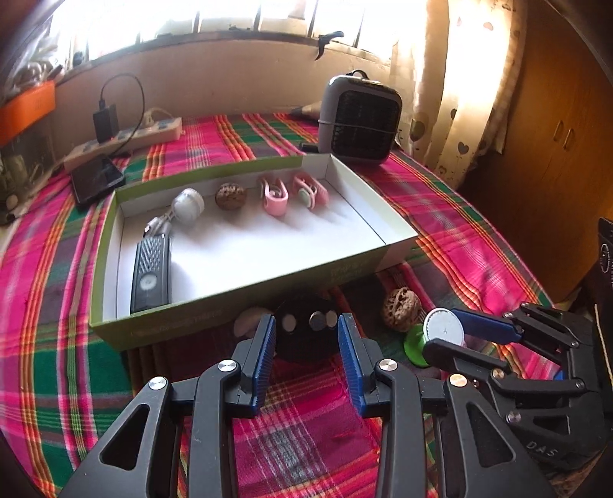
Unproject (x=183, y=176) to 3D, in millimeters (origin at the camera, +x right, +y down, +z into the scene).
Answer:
(-118, -81, 194)

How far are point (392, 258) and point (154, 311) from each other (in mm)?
174

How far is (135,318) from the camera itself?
0.096 meters

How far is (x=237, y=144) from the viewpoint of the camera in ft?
1.096

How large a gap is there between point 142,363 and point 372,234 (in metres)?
0.221

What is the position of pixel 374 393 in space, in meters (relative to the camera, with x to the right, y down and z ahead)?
(0.023, 0.045, 0.068)

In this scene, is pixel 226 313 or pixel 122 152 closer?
pixel 226 313

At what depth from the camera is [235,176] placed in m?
0.223

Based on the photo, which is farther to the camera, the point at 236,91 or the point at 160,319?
the point at 236,91

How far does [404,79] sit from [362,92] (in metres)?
0.318

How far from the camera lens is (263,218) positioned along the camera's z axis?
0.215m

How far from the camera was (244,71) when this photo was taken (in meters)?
0.406

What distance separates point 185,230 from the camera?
0.621 ft

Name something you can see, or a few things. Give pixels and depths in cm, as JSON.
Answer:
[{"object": "black round disc", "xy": [307, 336], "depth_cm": 13.1}, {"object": "black ribbed remote", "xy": [151, 274], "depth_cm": 12.8}, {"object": "white round cap", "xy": [188, 205], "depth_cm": 18.1}]

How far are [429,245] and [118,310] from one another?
29.4 centimetres

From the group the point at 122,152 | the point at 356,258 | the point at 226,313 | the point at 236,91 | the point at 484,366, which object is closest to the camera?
the point at 484,366

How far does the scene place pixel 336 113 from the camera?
266 mm

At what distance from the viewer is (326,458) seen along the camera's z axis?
0.096m
